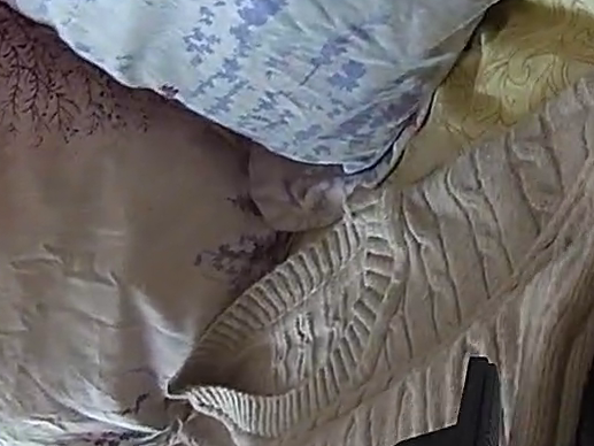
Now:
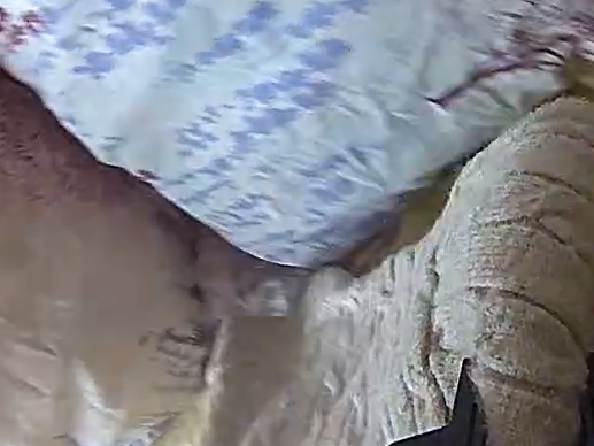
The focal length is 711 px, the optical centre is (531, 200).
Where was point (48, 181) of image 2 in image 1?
[84, 114]
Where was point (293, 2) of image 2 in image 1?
out of view
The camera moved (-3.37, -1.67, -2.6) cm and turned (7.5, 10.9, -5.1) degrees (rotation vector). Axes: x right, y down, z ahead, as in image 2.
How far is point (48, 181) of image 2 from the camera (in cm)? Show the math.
In image 1: (84, 114)
Lens distortion: too large to triangulate
Depth by eye ≈ 25.3 cm
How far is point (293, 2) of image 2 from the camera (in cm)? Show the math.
In image 1: out of view, so can't triangulate
Depth by eye ≈ 18.1 cm
